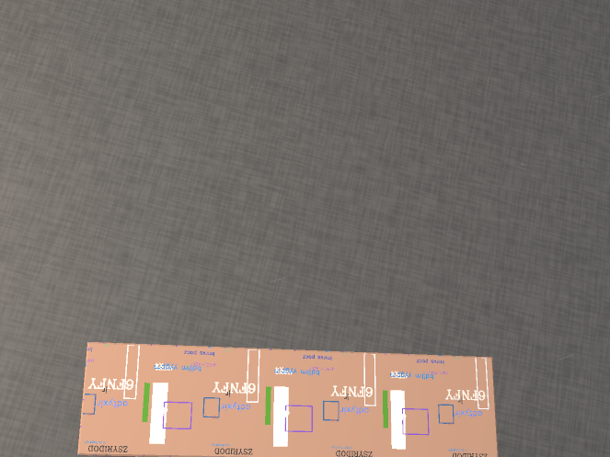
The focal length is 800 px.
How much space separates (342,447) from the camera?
394 millimetres

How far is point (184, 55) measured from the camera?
75.8 centimetres

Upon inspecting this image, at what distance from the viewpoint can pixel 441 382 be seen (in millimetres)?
412

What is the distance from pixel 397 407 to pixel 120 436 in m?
0.136

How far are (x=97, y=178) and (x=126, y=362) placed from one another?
0.355m

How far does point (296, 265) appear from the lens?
720 mm

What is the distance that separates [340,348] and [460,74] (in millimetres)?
304

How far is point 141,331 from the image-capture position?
0.680 meters

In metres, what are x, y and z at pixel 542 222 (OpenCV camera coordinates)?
(0.227, -0.005, 0.773)

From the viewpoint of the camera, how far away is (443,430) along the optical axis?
1.329 ft

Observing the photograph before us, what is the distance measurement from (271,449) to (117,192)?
38.1 cm

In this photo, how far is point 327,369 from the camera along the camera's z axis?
40.4cm

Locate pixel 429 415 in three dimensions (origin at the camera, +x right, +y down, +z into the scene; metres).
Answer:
(0.062, 0.094, 0.406)

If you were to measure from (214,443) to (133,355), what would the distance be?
58mm

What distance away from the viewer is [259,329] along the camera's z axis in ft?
2.290

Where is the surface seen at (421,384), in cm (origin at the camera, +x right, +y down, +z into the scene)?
(5.9, 7.9, 41.0)

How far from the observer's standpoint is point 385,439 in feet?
1.309
